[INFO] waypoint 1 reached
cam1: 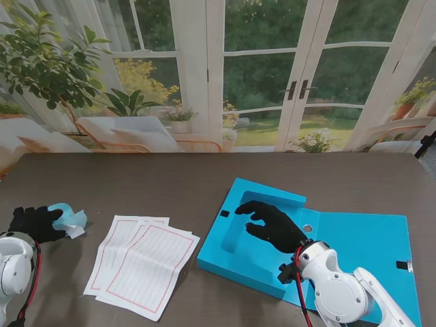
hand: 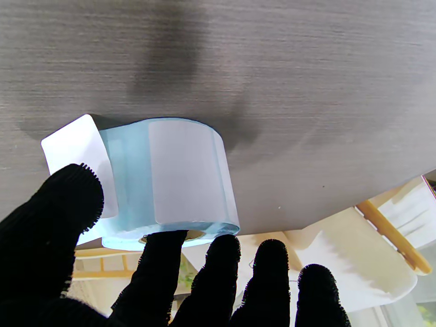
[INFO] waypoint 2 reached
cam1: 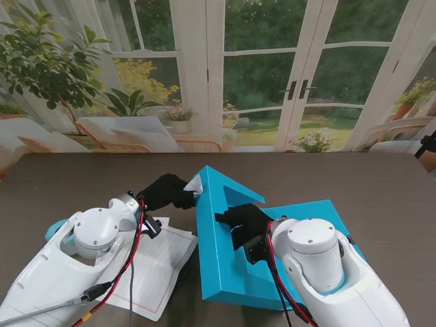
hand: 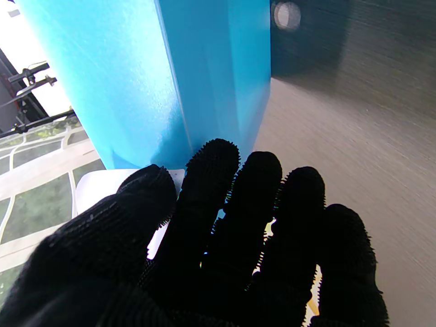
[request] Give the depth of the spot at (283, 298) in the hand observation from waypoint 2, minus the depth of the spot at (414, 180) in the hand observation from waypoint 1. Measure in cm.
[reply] -34.7
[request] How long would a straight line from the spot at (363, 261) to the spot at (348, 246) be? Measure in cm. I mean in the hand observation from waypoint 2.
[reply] 0.7
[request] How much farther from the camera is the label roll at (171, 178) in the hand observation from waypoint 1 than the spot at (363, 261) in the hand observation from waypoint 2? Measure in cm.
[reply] 2.2
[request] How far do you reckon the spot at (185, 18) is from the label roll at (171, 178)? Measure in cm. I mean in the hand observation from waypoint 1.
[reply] 6.7
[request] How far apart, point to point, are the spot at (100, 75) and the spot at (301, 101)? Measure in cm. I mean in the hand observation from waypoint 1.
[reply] 11.1
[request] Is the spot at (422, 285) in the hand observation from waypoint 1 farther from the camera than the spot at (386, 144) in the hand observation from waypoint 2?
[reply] Yes.
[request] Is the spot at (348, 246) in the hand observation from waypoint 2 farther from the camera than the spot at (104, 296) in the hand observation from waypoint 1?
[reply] No.
